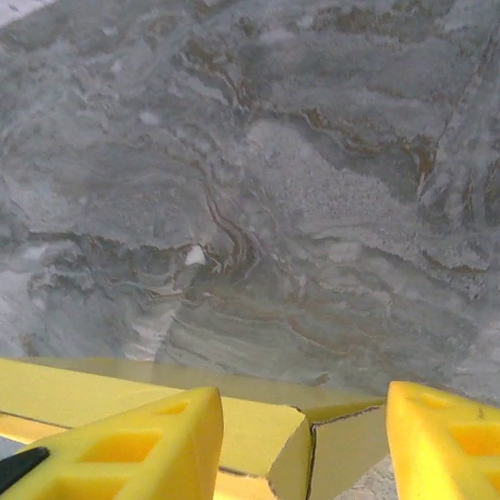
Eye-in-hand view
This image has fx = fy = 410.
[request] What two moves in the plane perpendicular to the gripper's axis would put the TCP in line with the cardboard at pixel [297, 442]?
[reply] left by 0.2 cm, down by 3.6 cm
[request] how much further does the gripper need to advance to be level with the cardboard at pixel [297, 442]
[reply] 1.9 cm
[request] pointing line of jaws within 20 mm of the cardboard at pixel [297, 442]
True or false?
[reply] false
